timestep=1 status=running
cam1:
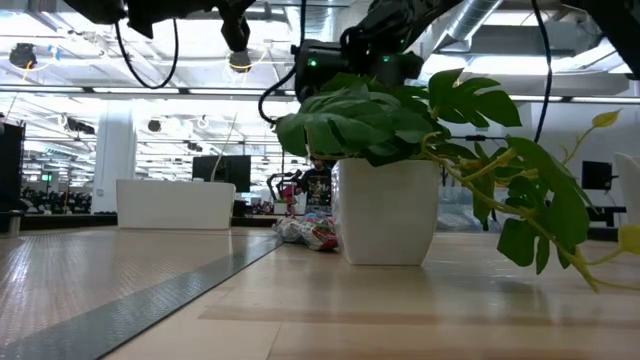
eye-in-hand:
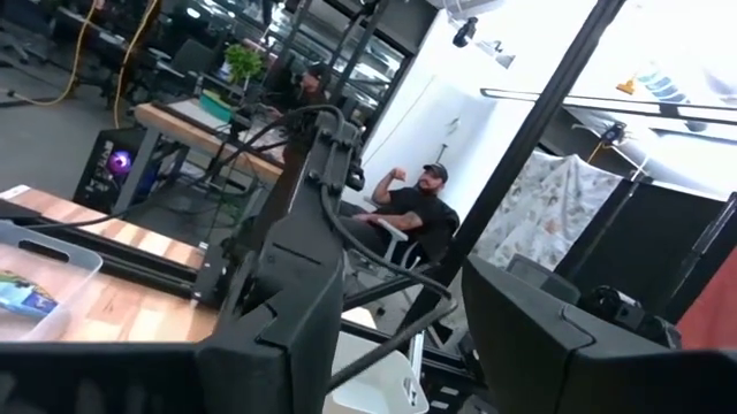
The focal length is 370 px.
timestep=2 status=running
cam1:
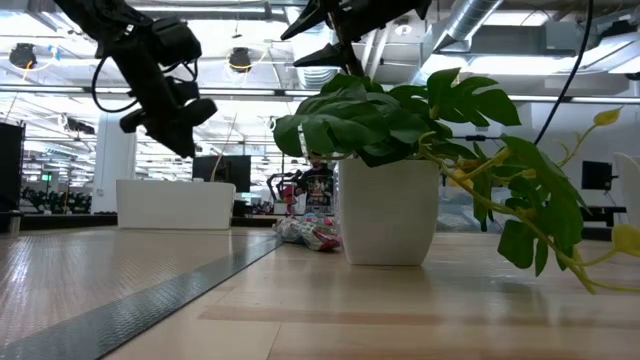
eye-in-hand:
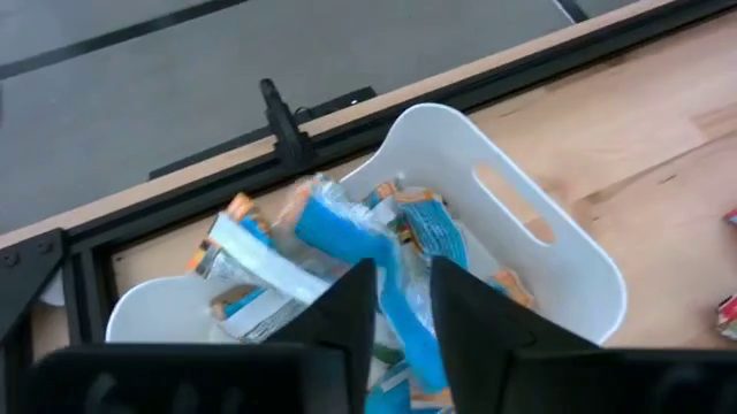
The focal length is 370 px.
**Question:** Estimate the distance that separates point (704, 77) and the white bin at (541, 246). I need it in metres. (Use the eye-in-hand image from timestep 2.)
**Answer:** Somewhere around 0.26 metres.

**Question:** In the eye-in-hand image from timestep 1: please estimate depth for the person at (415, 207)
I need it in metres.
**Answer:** Its depth is about 2.91 metres.

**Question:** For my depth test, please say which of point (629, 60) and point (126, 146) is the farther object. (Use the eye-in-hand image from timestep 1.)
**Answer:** Point (629, 60), it's more distant.

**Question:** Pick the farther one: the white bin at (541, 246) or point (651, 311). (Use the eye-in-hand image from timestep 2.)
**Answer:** Point (651, 311) is farther.

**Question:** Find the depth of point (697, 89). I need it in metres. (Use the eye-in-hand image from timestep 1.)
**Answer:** It's 2.77 metres away.

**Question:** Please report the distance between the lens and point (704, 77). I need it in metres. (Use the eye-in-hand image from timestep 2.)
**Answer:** 0.31 metres or so.

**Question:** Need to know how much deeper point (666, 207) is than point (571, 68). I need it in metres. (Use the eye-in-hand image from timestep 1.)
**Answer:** About 1.32 metres.

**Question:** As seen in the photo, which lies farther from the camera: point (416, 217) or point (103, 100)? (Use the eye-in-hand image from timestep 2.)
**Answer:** I think point (103, 100).

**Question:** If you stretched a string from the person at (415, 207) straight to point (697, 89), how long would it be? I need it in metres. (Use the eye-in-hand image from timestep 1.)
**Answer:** Around 2.30 metres, point to point.

